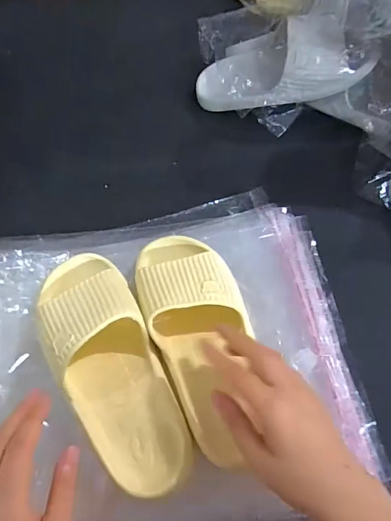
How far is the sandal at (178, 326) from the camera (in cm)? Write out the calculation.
Edge pixels: (166, 236), (243, 466)
True size ≈ 24.3 cm
Size in pixels = √((243 - 166)² + (466 - 236)²) = 243 px
Focal length ≈ 380 px
Distance from the camera = focal length · true size / size in pixels = 380 · 24.3 / 243 = 38.0 cm
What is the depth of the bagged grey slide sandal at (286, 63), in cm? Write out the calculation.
Edge pixels: (198, 76), (378, 53)
True size ≈ 26.8 cm
Size in pixels = √((378 - 198)² + (76 - 53)²) = 181 px
Distance from the camera = focal length · true size / size in pixels = 380 · 26.8 / 181 = 56.3 cm
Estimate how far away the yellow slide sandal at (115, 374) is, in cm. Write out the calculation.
Edge pixels: (64, 262), (161, 496)
True size ≈ 24.4 cm
Size in pixels = √((161 - 64)² + (496 - 262)²) = 253 px
Distance from the camera = focal length · true size / size in pixels = 380 · 24.4 / 253 = 36.6 cm
